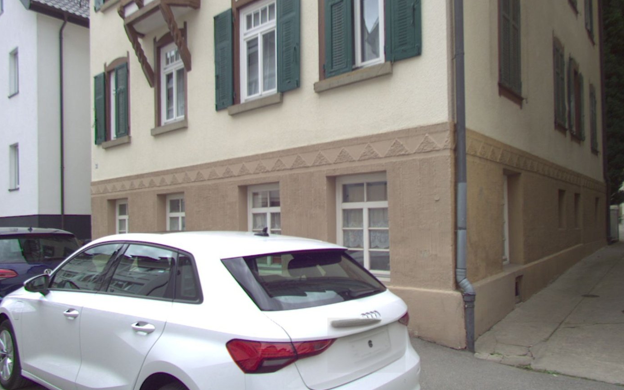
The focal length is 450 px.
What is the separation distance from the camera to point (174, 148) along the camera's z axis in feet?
28.4

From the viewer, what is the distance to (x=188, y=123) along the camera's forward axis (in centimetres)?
840

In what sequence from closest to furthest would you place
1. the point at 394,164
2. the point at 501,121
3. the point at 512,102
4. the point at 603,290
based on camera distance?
the point at 394,164, the point at 501,121, the point at 512,102, the point at 603,290

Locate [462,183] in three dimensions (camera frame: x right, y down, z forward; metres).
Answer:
(1.69, -0.13, 5.23)

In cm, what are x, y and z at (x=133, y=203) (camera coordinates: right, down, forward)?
(-390, 17, 959)

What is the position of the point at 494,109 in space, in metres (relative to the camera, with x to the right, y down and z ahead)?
(2.54, -1.17, 6.56)

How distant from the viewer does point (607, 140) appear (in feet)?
48.4

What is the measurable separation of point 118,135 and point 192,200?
3.14 meters

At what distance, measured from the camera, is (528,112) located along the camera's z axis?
793cm

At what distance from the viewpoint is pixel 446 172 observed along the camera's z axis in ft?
17.4

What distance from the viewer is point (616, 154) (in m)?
15.9

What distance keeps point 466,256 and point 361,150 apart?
6.04 ft

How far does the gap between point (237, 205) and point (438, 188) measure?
3.49 m

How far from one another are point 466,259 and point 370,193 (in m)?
1.62

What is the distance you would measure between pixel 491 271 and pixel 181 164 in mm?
5650

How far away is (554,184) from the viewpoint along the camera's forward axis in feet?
29.9

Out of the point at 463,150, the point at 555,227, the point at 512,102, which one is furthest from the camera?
the point at 555,227

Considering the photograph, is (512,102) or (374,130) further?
(512,102)

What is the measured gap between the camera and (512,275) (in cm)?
664

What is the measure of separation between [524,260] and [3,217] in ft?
50.5

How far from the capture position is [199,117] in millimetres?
8233

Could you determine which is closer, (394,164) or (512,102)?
(394,164)
